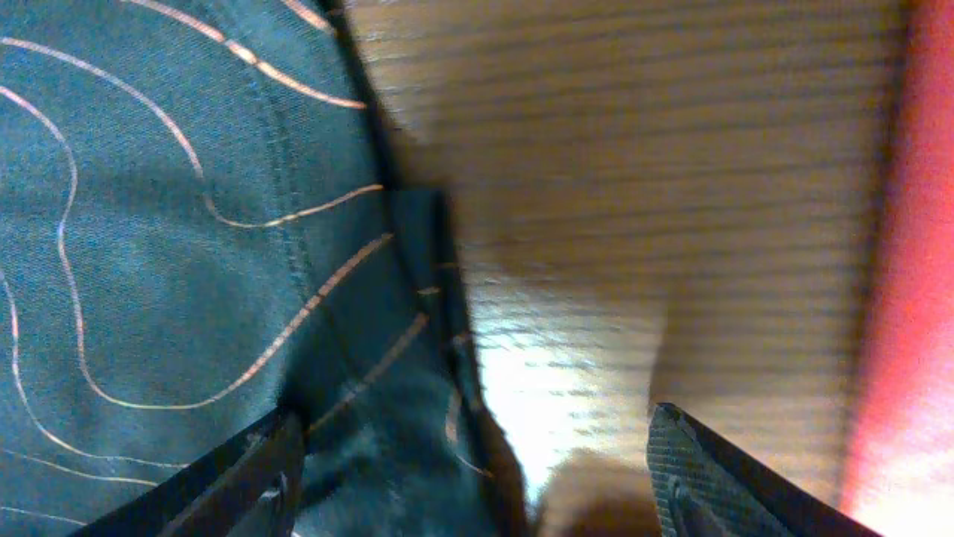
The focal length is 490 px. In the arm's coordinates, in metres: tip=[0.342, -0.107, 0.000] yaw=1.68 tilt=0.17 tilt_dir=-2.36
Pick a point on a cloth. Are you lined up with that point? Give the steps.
Cloth: at (230, 281)
Spot straight below the gripper: (476, 417)
Error right in the image ≈ -0.049 m
Error up in the image ≈ 0.030 m
Image right, in the arm's axes = (cos(yaw), sin(yaw)) = (cos(1.68), sin(1.68)) = (-0.109, 0.994)
Image up, in the arm's axes = (-sin(yaw), cos(yaw)) = (-0.994, -0.109)
Move = error right × image right + error up × image up = -0.049 × (-0.109, 0.994) + 0.030 × (-0.994, -0.109) = (-0.024, -0.052) m
Target = tip + move = (0.342, -0.107) + (-0.024, -0.052) = (0.318, -0.159) m
Length of the move = √((-0.024)² + (-0.052)²) = 0.057 m
Lined up (within 0.02 m)? 0.057 ≥ 0.02, so no
